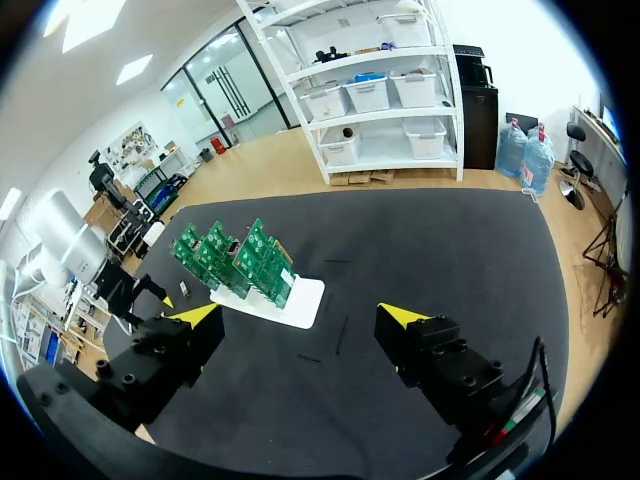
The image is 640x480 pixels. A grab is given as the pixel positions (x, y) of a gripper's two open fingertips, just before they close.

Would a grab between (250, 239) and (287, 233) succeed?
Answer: Yes

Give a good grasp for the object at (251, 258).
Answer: [[242, 281], [270, 231]]

